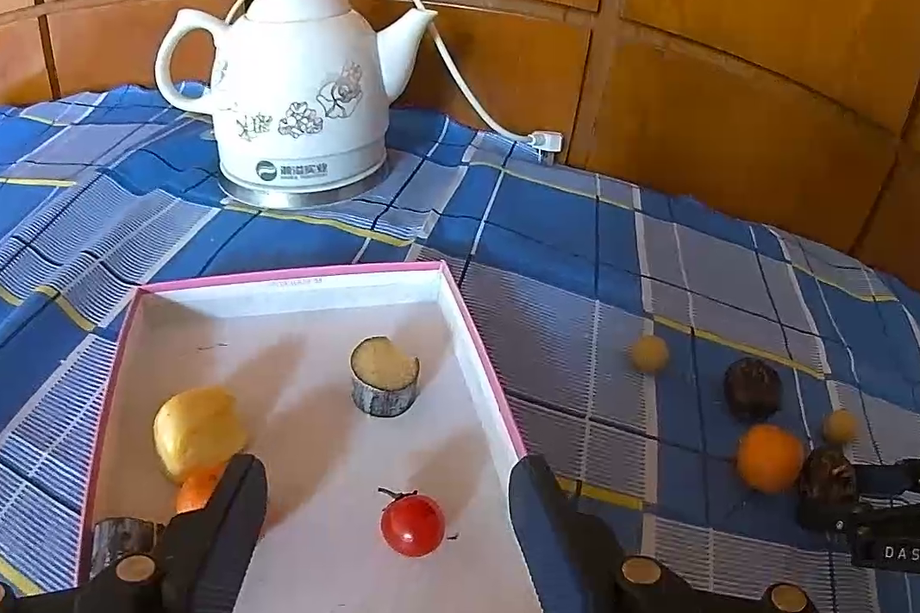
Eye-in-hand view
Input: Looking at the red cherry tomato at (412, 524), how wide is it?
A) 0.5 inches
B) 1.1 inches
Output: B
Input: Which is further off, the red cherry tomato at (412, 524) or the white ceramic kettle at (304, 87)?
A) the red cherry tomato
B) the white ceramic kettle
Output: B
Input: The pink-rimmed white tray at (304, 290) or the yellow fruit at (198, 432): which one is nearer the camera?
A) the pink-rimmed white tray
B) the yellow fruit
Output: B
